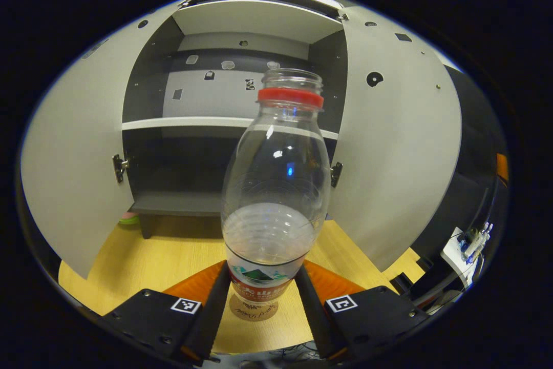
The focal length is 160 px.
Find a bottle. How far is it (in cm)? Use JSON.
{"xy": [276, 186], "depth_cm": 7.0}
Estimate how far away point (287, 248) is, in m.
0.078
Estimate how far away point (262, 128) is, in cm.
7.0
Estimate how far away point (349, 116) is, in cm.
27.1
